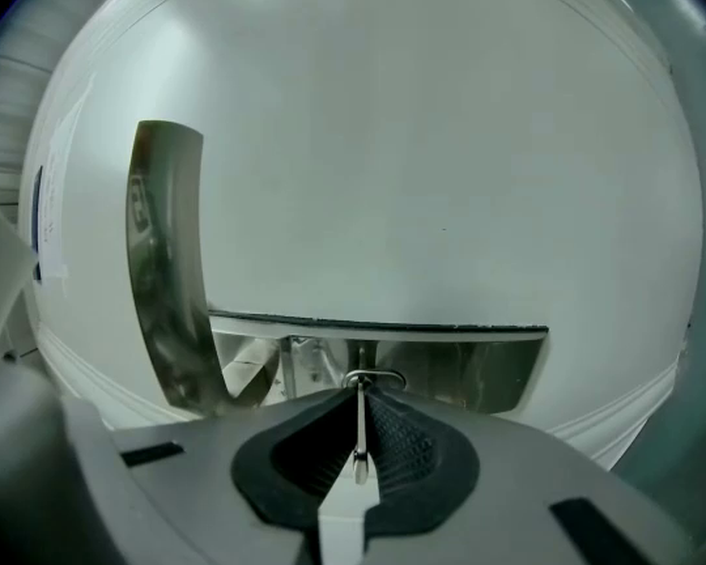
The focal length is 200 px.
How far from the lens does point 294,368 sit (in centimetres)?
10.7

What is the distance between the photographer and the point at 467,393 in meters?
0.111

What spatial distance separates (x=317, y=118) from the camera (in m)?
0.095

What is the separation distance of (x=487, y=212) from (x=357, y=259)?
80 millimetres

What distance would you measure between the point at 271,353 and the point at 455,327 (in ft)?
0.358

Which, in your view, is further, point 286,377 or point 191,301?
point 286,377

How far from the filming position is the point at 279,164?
0.102 m

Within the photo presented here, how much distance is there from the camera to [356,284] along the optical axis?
0.109m

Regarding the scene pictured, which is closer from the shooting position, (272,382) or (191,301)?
(191,301)

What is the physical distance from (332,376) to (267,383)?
39 millimetres

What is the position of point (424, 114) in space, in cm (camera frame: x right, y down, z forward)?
(3.9, -9.8, 9.0)

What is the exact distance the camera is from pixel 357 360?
0.382 feet

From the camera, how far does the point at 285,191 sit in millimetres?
104

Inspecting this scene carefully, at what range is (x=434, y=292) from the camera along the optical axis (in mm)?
106

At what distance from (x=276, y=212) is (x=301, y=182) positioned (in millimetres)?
22

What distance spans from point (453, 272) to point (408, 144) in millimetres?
76

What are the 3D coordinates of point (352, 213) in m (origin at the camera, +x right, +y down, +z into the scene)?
(-0.001, -0.037, 0.103)

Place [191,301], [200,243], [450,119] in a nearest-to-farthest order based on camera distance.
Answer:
[191,301] < [450,119] < [200,243]

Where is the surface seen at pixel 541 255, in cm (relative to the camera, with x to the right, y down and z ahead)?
(12.3, -1.9, 9.7)

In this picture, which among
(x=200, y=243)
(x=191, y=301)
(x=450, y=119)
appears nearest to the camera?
(x=191, y=301)

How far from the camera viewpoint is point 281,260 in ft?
0.361

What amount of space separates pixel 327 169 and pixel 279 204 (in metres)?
0.033
